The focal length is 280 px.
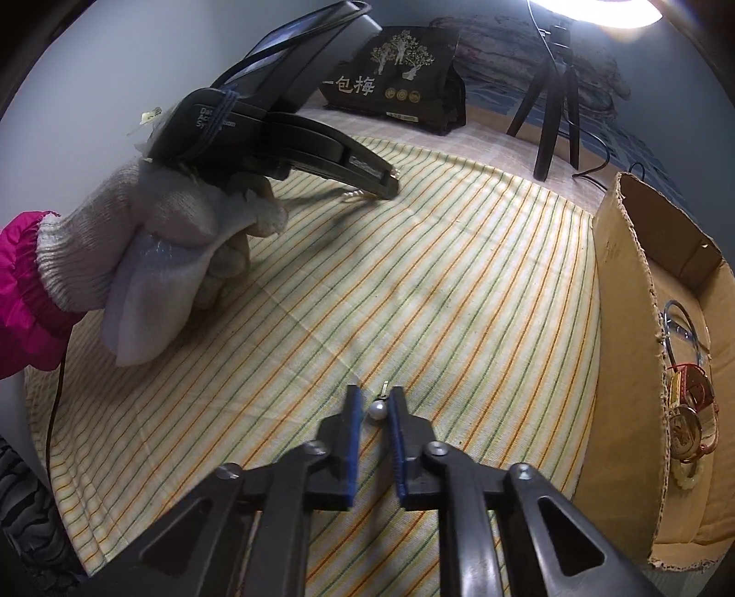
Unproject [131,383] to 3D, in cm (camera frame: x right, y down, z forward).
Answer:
(-15.5, 4.2, 13.1)

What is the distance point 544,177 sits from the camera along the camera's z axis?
23.6 cm

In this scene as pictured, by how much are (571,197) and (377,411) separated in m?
0.28

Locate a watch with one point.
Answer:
[689,413]

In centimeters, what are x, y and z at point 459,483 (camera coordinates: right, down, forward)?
(2.3, 4.3, 6.2)

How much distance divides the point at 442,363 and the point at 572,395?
7.4 cm

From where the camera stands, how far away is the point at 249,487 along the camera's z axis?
0.206 feet

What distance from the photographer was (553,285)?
15.2cm

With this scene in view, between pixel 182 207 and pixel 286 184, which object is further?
pixel 286 184

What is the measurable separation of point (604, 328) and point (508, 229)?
98 mm

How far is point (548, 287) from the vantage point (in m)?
0.15

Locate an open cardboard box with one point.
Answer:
(625, 322)

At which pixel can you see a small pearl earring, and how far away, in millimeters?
(377, 410), 116 millimeters

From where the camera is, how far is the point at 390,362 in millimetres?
132

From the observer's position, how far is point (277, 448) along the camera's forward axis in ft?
0.37

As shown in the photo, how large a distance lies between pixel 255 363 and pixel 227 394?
2.3 cm

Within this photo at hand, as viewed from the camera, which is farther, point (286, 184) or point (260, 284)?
point (286, 184)

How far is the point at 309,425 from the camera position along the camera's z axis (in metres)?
0.12

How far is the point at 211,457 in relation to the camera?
0.359 ft

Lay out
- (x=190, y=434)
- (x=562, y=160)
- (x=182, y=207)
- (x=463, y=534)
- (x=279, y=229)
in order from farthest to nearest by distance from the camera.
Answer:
1. (x=562, y=160)
2. (x=279, y=229)
3. (x=190, y=434)
4. (x=182, y=207)
5. (x=463, y=534)
